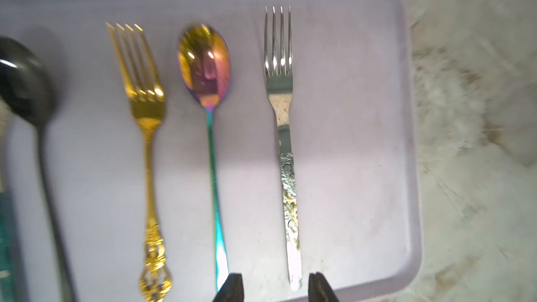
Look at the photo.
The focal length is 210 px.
**Question:** where's the lilac plastic tray seen at [352, 114] from the tool tip, lateral vertical and depth
(in millimeters)
**Answer:** Right 66 millimeters; up 39 millimeters; forward 124 millimeters.

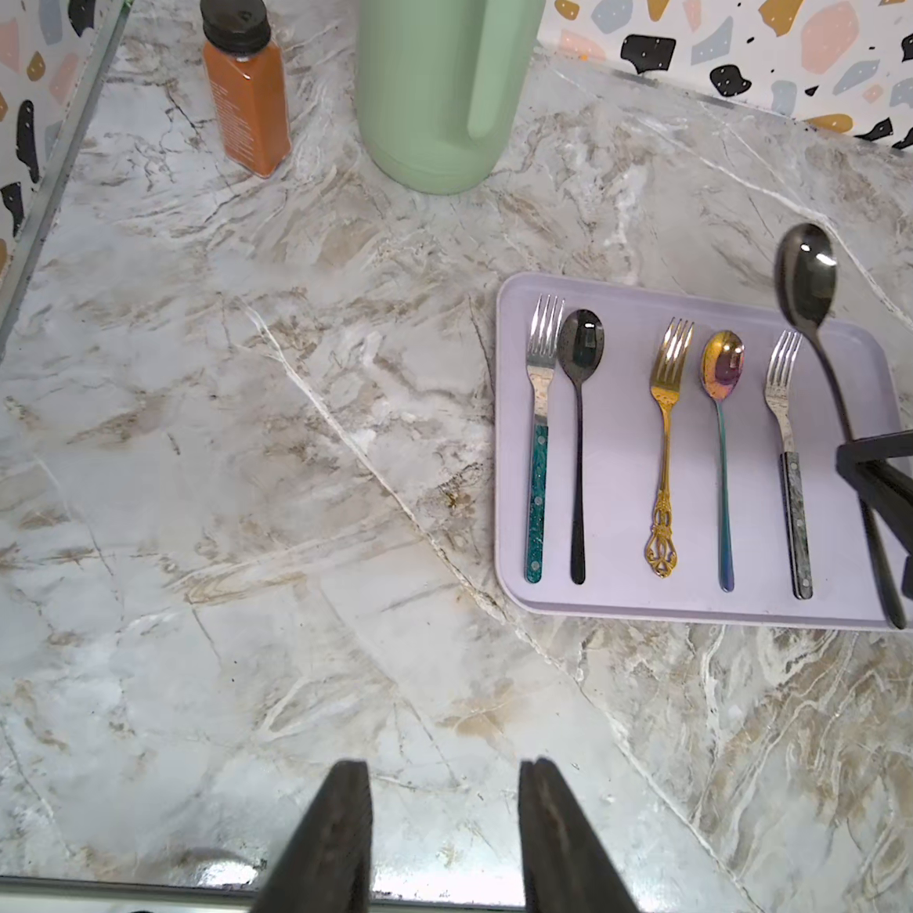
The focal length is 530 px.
**Question:** where's the teal-handled fork seen at [546, 321] from the tool tip, lateral vertical and depth
(in millimeters)
**Answer:** Right 79 millimeters; up 3 millimeters; forward 387 millimeters.

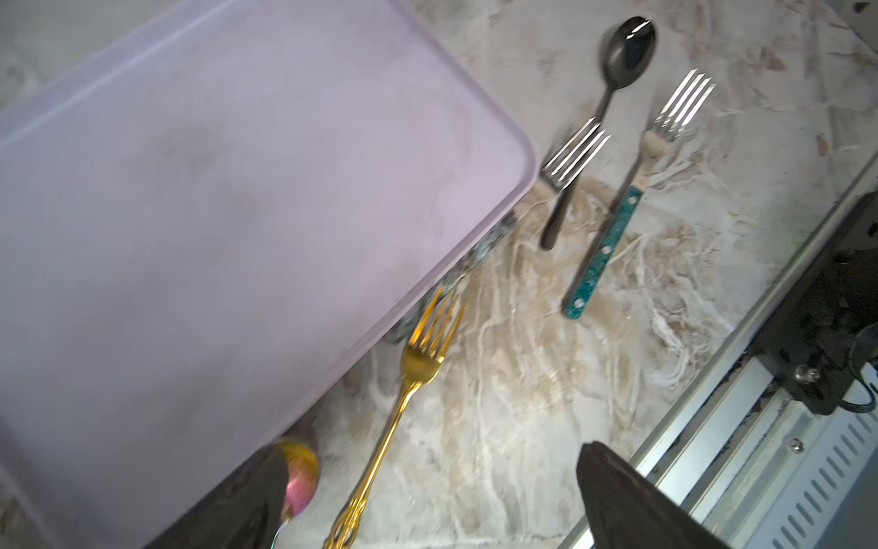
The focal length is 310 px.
**Question:** where's the teal-handled fork seen at [681, 107] from the tool tip, lateral vertical and depth
(in millimeters)
**Answer:** Right 222 millimeters; up 96 millimeters; forward 249 millimeters.

